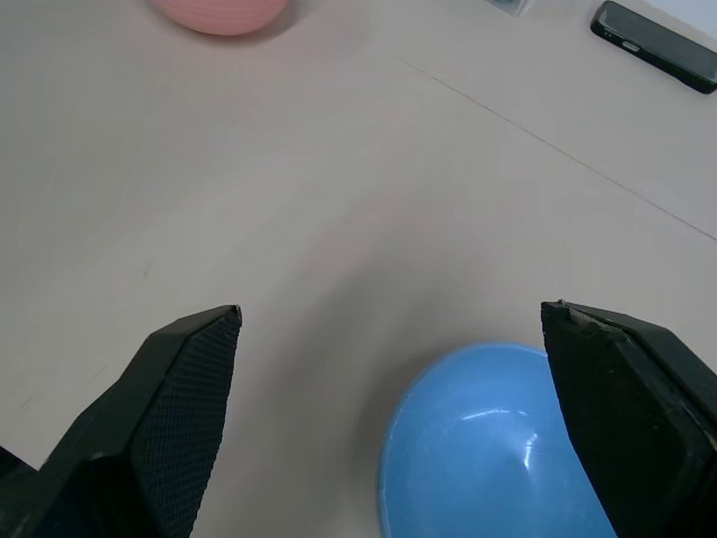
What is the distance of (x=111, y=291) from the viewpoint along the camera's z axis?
24.2cm

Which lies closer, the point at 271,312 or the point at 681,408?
the point at 681,408

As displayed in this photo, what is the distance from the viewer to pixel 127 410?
6.2cm

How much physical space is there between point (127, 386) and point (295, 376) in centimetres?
18.2

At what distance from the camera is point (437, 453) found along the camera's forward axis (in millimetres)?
231

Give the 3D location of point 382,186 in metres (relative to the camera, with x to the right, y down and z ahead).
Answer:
(0.022, -0.060, 0.325)

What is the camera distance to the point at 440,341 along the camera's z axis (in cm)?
27.6

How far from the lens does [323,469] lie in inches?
8.82

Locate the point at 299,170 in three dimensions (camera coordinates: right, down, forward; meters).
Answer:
(-0.038, -0.070, 0.314)

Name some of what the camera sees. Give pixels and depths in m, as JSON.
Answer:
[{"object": "blue bowl", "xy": [492, 447], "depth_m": 0.241}]

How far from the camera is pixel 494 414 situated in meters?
0.24

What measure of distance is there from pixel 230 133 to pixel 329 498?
0.24 metres

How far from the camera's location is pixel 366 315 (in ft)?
0.89

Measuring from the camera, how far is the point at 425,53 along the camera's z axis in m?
0.42

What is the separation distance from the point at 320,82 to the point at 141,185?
0.17 metres

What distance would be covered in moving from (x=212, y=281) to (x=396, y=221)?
0.432ft

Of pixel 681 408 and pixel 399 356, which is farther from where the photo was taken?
pixel 399 356
